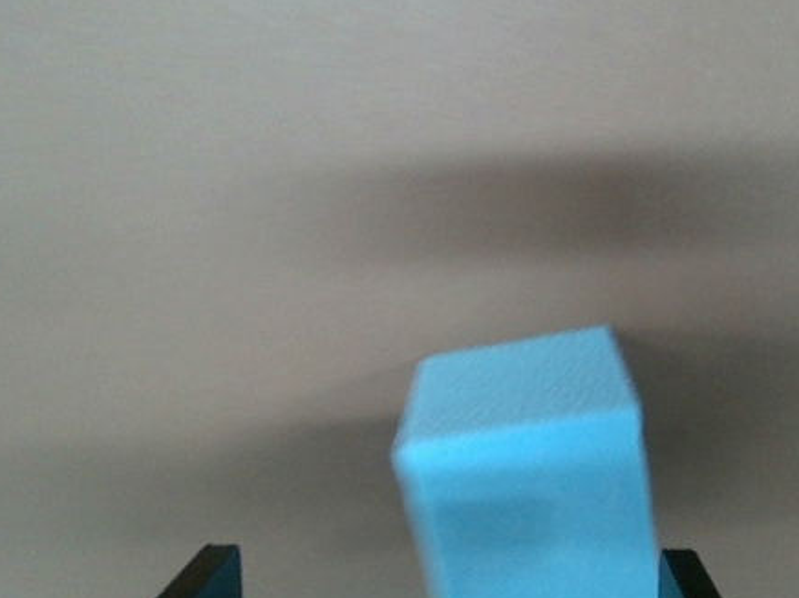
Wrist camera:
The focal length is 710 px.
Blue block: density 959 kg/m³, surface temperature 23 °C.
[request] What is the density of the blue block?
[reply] The blue block's density is 959 kg/m³.
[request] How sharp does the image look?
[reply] Somewhat blurry and grainy
[request] Tell me how to nudge the arm so it's aiming right at the blue block located at column 529, row 489.
[reply] Right: 1.8 cm / up: 1.7 cm
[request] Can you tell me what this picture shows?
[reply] A light blue block sits near the bottom edge of the view against a plain greyish-beige surface, with dark gripper tips on either side of it.
